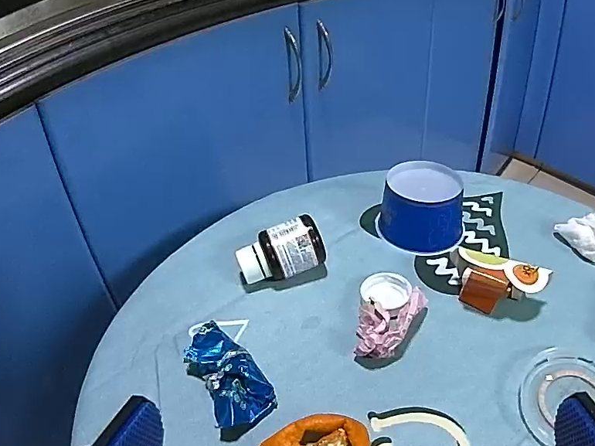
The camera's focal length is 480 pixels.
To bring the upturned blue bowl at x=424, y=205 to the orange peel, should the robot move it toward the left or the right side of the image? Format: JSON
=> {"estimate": "left"}
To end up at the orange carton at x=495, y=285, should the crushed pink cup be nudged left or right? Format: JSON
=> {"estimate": "right"}
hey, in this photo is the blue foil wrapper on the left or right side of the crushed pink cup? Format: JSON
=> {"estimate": "left"}
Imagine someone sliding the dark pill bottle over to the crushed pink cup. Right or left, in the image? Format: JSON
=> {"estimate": "right"}
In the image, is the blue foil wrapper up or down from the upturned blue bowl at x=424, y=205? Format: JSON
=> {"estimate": "down"}
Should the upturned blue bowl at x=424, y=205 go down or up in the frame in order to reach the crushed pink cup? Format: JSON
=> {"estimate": "down"}
